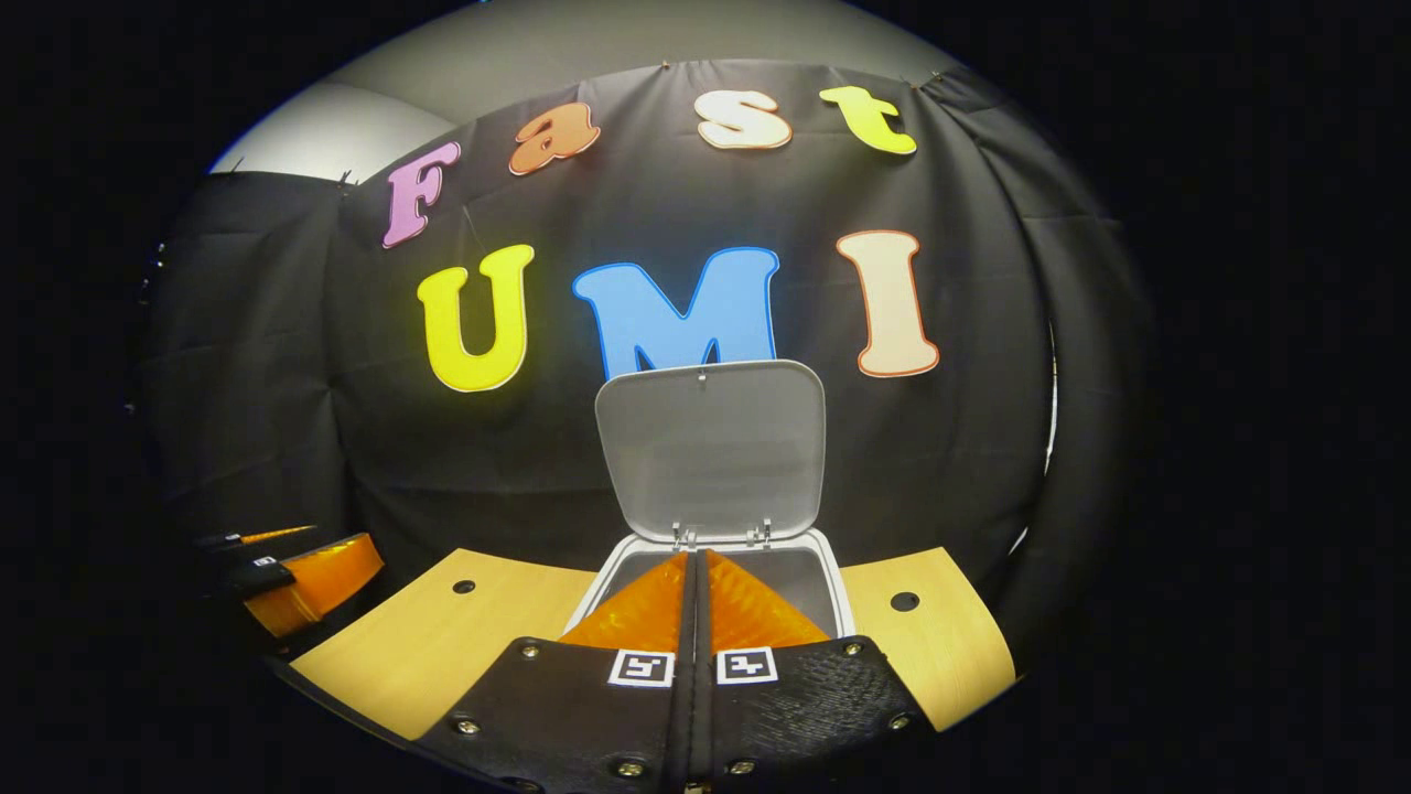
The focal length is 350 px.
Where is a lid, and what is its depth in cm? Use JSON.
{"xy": [712, 426], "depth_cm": 28.5}
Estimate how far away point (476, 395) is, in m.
0.582
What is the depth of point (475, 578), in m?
0.538
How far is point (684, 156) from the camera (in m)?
0.467
